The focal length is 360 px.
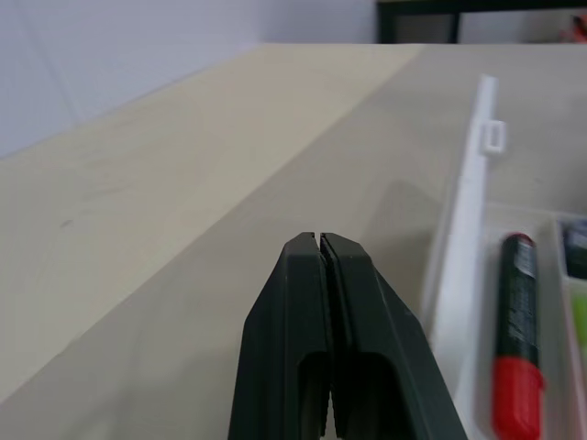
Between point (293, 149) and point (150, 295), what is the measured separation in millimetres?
200

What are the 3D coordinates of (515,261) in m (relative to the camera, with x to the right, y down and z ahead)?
(0.118, 0.021, 0.189)

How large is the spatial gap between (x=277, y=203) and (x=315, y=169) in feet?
0.20

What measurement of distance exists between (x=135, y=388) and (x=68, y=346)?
0.185 feet

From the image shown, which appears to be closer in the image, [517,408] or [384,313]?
[384,313]

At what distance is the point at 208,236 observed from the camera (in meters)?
0.26

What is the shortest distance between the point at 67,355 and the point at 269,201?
0.17 m

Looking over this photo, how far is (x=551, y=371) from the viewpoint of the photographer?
155mm

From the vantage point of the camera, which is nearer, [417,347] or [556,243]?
[417,347]

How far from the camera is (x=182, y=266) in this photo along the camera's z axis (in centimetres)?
23.7

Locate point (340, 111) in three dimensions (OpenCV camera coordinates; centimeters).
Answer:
(5.6, -13.0, 42.6)

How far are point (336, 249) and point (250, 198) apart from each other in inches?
8.64

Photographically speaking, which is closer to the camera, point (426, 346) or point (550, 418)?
point (426, 346)

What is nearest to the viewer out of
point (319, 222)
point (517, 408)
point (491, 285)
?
point (517, 408)

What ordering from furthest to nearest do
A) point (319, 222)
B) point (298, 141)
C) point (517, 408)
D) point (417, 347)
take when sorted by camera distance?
point (298, 141)
point (319, 222)
point (517, 408)
point (417, 347)

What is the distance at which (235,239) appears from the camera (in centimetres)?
25.3

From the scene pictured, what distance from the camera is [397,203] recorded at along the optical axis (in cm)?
25.9

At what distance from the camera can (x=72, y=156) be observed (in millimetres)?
419

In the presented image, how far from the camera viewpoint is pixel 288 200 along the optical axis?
0.938 feet

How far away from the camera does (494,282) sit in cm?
19.1

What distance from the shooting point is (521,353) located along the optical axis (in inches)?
5.95

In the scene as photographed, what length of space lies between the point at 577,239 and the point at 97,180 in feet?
1.29

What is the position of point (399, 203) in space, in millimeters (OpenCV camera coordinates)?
(76, -13, 259)
